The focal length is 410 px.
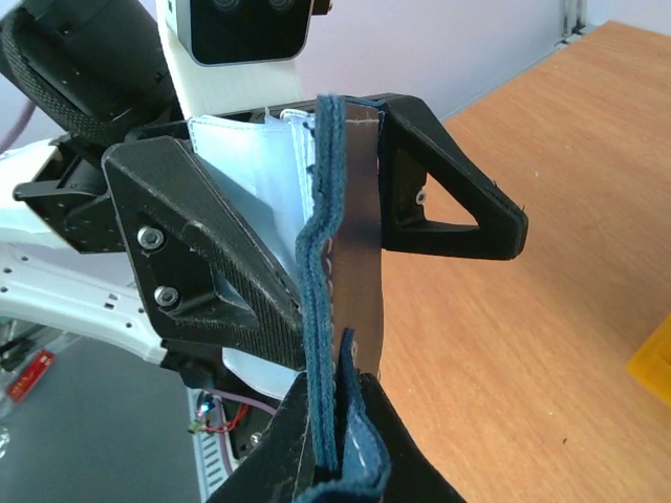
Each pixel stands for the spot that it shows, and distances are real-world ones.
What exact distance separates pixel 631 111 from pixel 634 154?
0.085 m

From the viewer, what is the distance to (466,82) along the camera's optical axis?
0.757 metres

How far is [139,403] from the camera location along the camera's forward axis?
0.583 m

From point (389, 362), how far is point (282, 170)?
411mm

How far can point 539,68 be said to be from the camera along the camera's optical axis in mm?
682

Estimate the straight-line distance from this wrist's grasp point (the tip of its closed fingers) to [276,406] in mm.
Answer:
431

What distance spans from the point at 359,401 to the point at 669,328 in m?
0.363

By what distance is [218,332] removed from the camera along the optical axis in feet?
0.378

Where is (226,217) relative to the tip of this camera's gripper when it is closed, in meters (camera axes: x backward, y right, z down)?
(-0.005, -0.026, -0.041)

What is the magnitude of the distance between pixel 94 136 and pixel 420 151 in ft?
0.538

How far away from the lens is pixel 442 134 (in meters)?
0.151

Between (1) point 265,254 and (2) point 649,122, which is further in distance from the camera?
(2) point 649,122

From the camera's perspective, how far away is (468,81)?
2.484 feet

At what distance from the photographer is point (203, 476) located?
1.566ft

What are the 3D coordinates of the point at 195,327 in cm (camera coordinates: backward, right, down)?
(-12.2, -4.0, 2.3)

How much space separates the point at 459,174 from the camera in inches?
5.37

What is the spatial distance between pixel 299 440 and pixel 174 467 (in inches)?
21.03

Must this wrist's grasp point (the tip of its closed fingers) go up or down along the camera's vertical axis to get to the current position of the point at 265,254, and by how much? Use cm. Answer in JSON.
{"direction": "up", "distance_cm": 3.3}

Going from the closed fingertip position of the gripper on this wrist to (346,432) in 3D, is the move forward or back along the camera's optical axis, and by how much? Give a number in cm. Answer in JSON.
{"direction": "back", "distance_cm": 2.7}

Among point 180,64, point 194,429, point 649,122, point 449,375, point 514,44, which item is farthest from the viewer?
point 514,44

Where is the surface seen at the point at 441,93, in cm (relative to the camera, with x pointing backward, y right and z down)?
(-75.3, 20.0, -28.4)

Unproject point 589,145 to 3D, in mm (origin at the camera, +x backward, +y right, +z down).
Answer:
(-550, 346, -139)

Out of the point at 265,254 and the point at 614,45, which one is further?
the point at 614,45

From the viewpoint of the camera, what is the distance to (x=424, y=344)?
18.66 inches

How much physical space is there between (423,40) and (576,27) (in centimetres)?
30.5

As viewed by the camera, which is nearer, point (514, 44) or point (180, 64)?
point (180, 64)

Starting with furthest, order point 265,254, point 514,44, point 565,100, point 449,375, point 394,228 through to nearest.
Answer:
1. point 514,44
2. point 565,100
3. point 449,375
4. point 394,228
5. point 265,254
